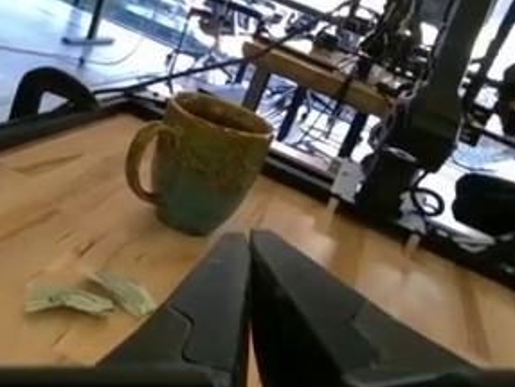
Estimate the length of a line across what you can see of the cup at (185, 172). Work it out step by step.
Physical size: about 13.0 cm
Endpoints: (158, 217), (229, 102)
Apparent size = sqrt((229 - 158)^2 + (217 - 102)^2) = 135 px
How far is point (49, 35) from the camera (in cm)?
463.7
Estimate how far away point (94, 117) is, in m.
0.739
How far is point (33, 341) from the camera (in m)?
0.347
